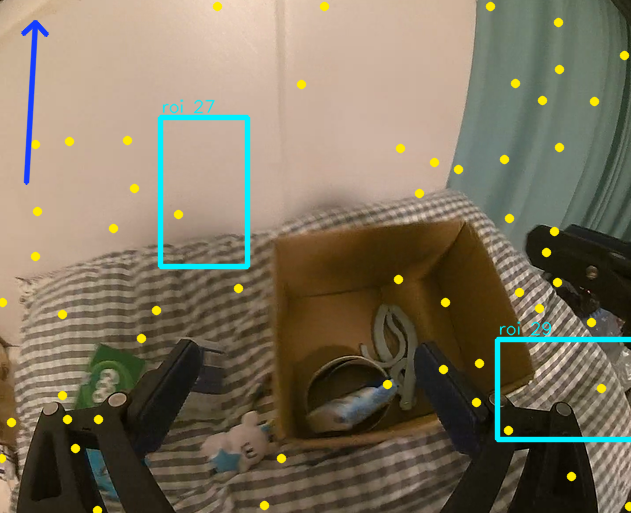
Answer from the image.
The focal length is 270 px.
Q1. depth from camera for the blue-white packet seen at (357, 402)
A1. 19.5cm.

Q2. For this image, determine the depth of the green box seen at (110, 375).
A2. 19.4cm.

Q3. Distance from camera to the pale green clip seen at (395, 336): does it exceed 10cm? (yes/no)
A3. Yes.

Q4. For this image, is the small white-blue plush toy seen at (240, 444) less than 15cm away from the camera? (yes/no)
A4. No.

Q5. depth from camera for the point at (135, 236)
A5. 35.1cm.

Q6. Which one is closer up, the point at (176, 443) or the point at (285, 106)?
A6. The point at (176, 443).

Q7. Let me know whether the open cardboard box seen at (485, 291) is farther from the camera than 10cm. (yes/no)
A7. Yes.

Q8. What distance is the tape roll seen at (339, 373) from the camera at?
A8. 26.1cm.

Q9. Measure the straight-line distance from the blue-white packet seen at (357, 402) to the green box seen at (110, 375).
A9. 23.8cm.

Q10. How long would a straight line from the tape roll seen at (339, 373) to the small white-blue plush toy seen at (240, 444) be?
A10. 12.4cm.

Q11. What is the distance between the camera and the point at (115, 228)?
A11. 32.9cm.

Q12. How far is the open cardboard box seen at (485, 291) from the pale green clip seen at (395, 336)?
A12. 11.5cm.

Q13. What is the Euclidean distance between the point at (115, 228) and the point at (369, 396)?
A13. 40.4cm.

